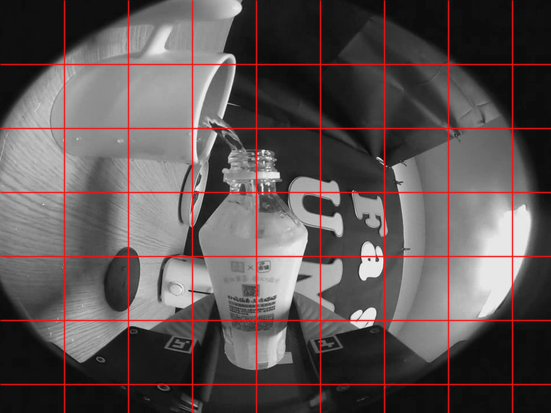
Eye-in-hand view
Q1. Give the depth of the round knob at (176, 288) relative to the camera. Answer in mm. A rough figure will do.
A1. The depth is 282 mm.

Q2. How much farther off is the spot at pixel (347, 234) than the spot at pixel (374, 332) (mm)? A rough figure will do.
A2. The spot at pixel (347, 234) sits 762 mm further back.

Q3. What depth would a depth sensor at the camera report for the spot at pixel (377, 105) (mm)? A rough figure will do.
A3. Looks like 721 mm.

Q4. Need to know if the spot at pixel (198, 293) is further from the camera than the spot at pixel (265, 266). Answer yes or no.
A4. yes

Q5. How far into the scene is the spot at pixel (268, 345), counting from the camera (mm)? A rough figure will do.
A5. 95 mm, roughly.

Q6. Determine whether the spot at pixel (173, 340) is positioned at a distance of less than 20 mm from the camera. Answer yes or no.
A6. no

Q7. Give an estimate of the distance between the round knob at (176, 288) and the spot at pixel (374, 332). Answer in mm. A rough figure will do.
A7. They're about 336 mm apart.

